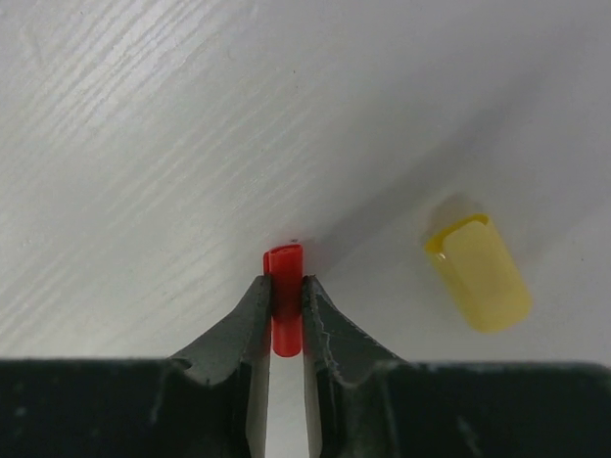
Is the yellow cap at x=467, y=250 left or right of the robot hand?
[A] left [B] right
=> [B]
